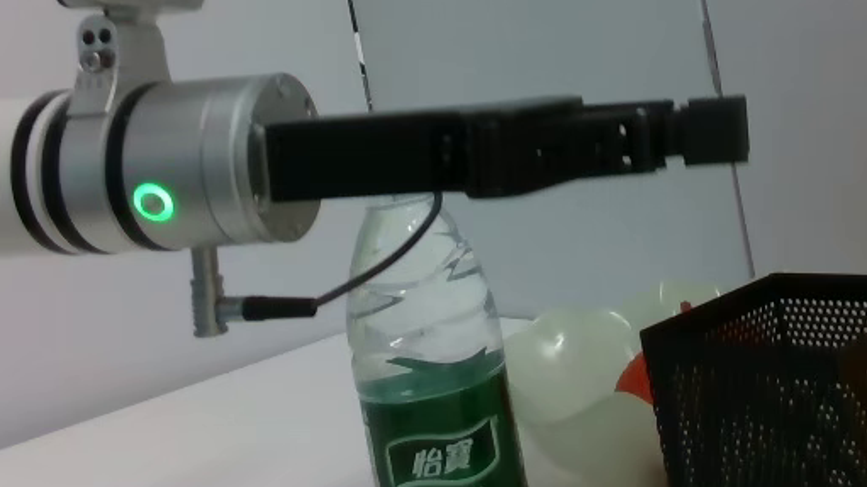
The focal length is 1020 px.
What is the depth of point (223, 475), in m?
0.60
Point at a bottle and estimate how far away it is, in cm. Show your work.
Location: (433, 372)
Endpoints: (354, 370), (502, 345)
Size in pixels = sqrt((502 - 354)^2 + (370 - 345)^2) = 150 px
Real size: about 5.8 cm
Depth = focal length * real size / size in pixels = 1020 * 5.8 / 150 = 39.4 cm
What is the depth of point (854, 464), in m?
0.26
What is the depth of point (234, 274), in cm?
88.2
